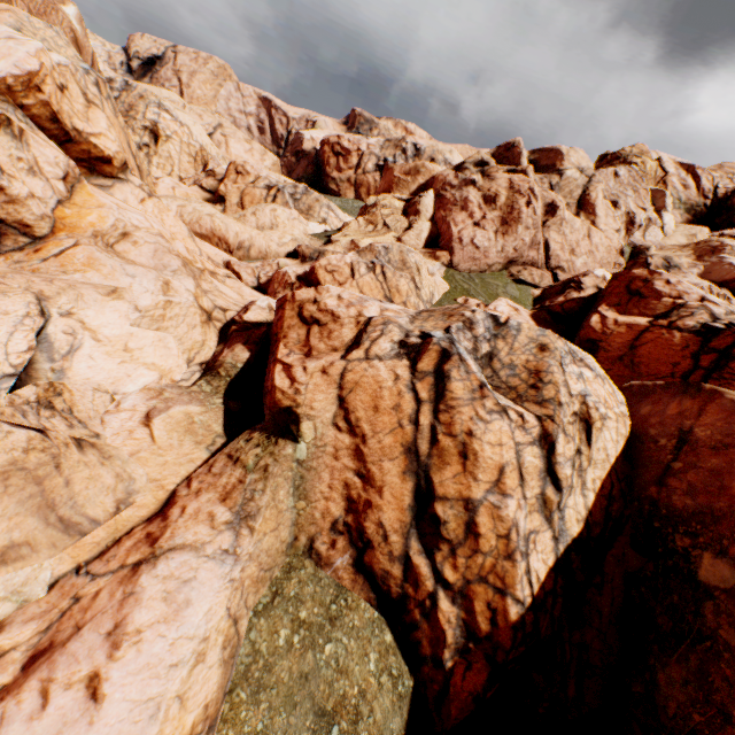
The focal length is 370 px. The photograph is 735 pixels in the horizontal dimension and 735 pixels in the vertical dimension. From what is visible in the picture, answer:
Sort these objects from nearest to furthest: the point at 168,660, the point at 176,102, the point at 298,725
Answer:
the point at 168,660
the point at 298,725
the point at 176,102

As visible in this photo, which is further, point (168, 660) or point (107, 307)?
point (107, 307)

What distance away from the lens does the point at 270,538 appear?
354 inches

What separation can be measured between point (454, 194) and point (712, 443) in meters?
18.9

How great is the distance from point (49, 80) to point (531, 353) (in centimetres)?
1867

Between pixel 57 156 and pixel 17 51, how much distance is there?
3.22 m

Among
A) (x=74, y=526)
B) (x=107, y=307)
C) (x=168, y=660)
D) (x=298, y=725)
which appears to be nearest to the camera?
(x=168, y=660)

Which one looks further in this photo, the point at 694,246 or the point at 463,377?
the point at 694,246

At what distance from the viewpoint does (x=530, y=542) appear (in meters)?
8.84

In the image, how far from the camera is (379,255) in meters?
17.7

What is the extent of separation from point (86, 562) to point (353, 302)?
9501 millimetres

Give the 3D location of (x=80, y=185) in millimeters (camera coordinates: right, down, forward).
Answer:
(-10514, -6679, 13484)

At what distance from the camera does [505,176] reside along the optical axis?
23250mm

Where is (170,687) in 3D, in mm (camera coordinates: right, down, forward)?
(-3318, 5388, 6191)

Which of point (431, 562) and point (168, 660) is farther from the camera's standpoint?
point (431, 562)

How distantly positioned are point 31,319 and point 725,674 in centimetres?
1717

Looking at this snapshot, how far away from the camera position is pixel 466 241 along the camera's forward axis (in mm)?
21344

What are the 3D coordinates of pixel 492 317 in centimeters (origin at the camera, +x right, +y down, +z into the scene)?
(393, -158, 1160)

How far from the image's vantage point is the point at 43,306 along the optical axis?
963 centimetres

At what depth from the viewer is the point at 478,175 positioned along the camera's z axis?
80.1 ft

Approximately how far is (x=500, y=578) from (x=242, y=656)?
5857mm

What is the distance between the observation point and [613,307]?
55.1ft

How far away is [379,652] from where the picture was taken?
28.0 feet
